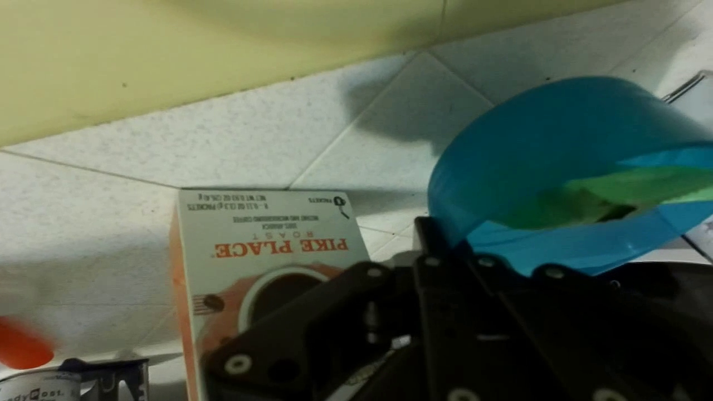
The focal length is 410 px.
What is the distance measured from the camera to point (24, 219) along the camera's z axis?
0.16 meters

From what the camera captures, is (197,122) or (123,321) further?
(123,321)

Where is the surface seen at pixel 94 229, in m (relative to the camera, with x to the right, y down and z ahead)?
(-0.116, 0.012, 0.180)

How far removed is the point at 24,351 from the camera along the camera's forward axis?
9.34 inches

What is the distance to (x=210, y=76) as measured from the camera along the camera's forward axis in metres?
0.14

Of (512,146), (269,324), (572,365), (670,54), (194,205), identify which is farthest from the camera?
(670,54)

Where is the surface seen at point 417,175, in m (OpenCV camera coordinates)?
(0.033, -0.016, 0.235)

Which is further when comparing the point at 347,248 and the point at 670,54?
the point at 670,54

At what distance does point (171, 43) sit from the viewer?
123 mm

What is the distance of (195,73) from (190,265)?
76 mm

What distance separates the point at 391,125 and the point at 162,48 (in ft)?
0.33

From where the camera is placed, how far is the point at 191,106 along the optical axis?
5.72 inches

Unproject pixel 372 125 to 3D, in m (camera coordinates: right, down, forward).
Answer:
(0.006, -0.035, 0.187)

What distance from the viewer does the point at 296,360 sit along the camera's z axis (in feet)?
0.29

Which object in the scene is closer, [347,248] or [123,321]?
[347,248]

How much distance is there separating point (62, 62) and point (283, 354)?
0.10 meters

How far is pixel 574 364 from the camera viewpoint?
7.6 cm

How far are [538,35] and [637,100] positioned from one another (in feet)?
0.20

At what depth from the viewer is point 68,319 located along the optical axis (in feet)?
0.76

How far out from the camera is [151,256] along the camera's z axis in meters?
0.21

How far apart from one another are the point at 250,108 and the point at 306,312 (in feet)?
0.28

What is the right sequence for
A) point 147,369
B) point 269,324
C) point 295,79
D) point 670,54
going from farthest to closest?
point 147,369 → point 670,54 → point 295,79 → point 269,324

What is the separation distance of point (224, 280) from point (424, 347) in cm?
10.5
